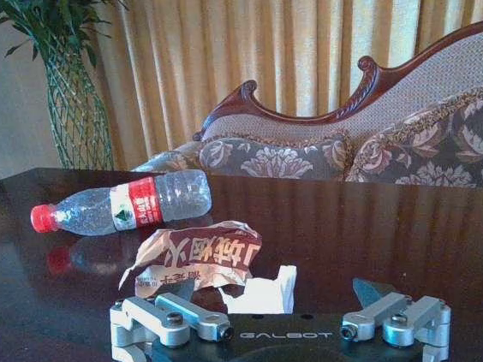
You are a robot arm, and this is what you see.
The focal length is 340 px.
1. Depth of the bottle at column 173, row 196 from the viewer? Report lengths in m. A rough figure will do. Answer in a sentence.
The bottle at column 173, row 196 sits 0.40 metres from the camera.
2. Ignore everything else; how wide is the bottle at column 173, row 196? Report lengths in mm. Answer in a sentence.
Edge to edge, the bottle at column 173, row 196 spans 54 millimetres.
